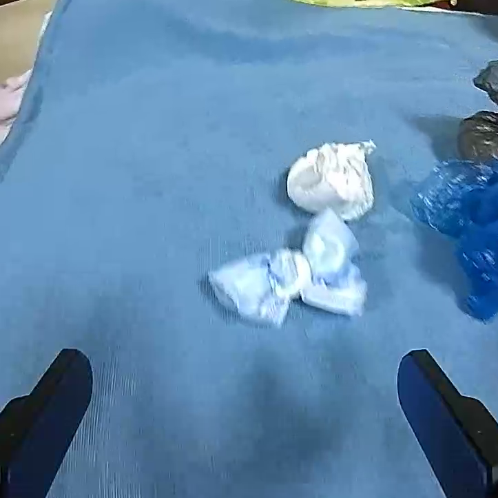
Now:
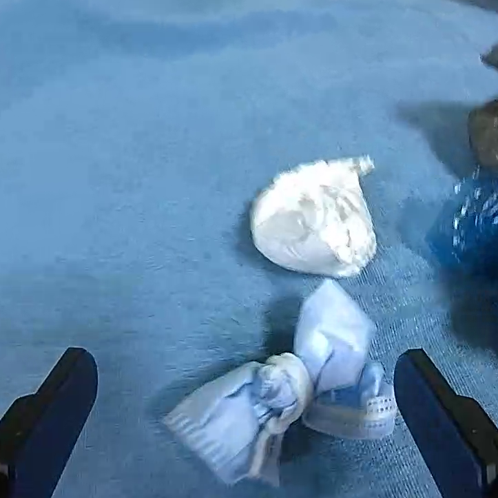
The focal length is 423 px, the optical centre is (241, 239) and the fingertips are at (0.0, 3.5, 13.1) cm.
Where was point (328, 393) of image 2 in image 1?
[320, 277]
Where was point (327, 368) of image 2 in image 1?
[321, 261]
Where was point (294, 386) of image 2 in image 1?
[298, 270]
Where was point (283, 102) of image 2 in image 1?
[323, 104]
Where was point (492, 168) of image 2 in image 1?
[468, 160]
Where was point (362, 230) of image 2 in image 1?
[358, 182]
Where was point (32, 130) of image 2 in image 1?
[120, 108]
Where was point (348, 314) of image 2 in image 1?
[340, 227]
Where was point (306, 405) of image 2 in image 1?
[304, 284]
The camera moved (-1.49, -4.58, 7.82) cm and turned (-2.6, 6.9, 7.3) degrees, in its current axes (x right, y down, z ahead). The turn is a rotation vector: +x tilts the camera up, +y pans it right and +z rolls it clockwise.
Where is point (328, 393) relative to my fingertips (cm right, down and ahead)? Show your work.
Same point in image 1: (320, 277)
Lens distortion: noticeable, but triangulation still works here
With the camera's turn undone = (320, 277) rotated by (2.6, -6.9, -7.3) degrees = (271, 250)
Shift in y = 250 − 393 = -143 px
Pixels from centre = 250 − 239 = 11 px
Depth = (focal length × move down − pixels from centre × move ahead) ÷ shift = (423 × (-4.58) − 11 × 7.82) ÷ (-143) = (-1937.34 − 86.02) ÷ (-143) = -2023.36 ÷ (-143) = 14.1 cm
Right of the camera ≈ 3.1 cm
Down from the camera ≈ 5.5 cm
Offset = (right, down, depth) − fingertips = (3.1, 5.5, 14.1) − (0.0, 3.5, 13.1) = (3.1, 2.0, 1.0) cm
Would closing now pinch that exact spot? no
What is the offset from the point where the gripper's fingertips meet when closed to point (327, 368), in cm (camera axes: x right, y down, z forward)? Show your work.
Same point in image 1: (321, 261)
Lens distortion: small
With the camera's turn undone = (321, 261) rotated by (2.6, -6.9, -7.3) degrees = (270, 235)
Shift in y = 235 − 368 = -133 px
Pixels from centre = 235 − 239 = -4 px
Depth = (focal length × move down − pixels from centre × move ahead) ÷ shift = (423 × (-4.58) − (-4) × 7.82) ÷ (-133) = (-1937.34 − (-31.28)) ÷ (-133) = -1906.06 ÷ (-133) = 14.3 cm
Right of the camera ≈ 3.1 cm
Down from the camera ≈ 4.6 cm
Offset = (right, down, depth) − fingertips = (3.1, 4.6, 14.3) − (0.0, 3.5, 13.1) = (3.1, 1.1, 1.2) cm
Would closing now pinch that exact spot? maybe
